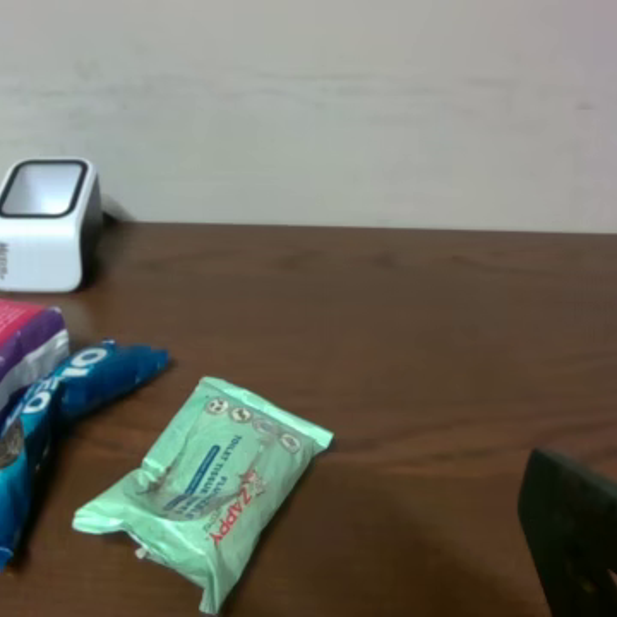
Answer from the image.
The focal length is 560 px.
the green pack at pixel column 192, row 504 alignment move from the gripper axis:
1.7 cm left, then 11.9 cm down
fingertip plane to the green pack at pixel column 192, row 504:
12.4 cm
